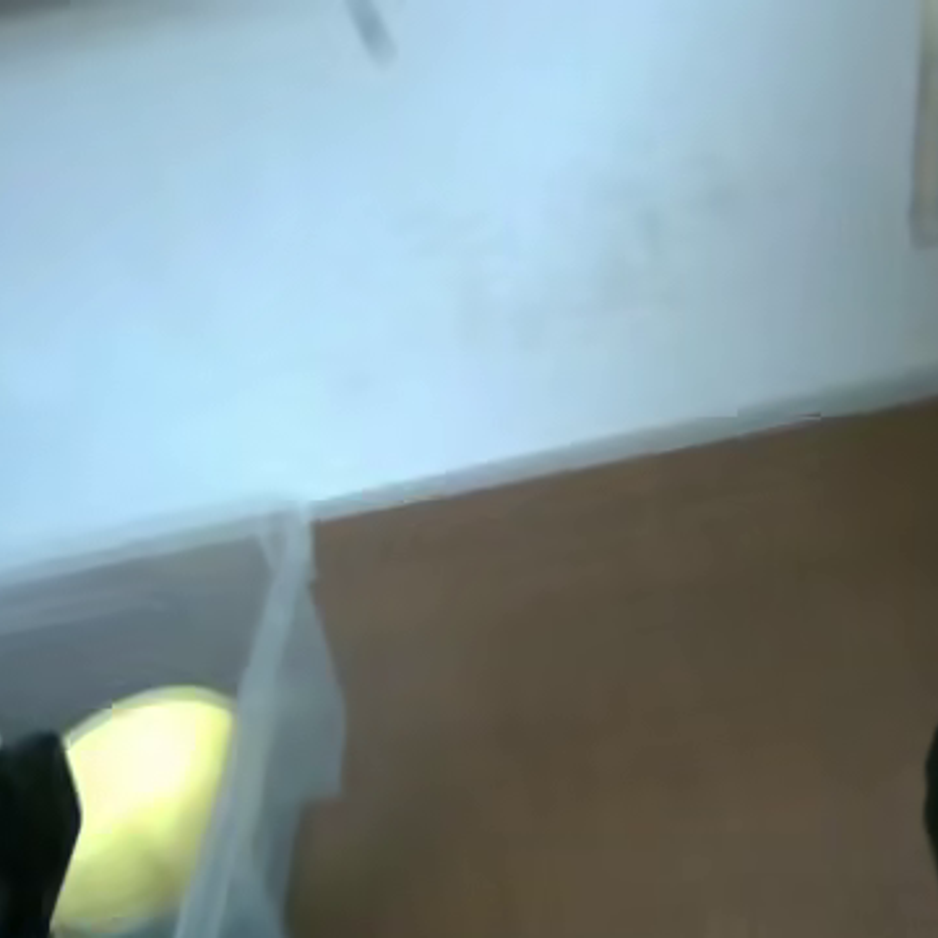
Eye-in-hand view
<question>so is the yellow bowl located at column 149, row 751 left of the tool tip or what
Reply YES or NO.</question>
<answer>YES</answer>
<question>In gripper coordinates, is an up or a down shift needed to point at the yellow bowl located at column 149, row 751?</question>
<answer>down</answer>
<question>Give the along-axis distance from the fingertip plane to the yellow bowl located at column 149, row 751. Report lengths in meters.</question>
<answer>0.260 meters</answer>
